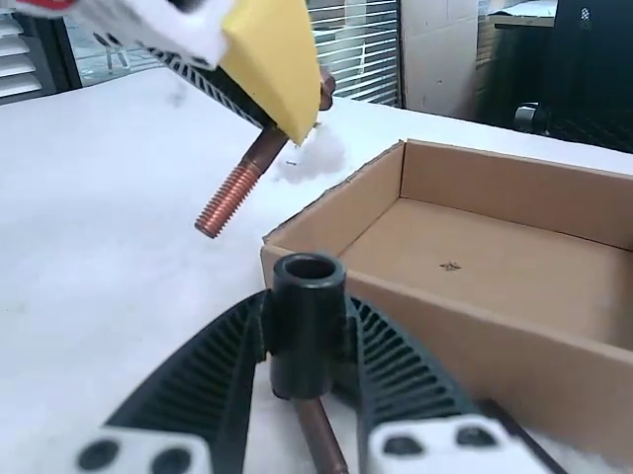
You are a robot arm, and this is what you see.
From the camera's viewpoint, the farther of pixel (280, 30) and pixel (419, 332) is pixel (419, 332).
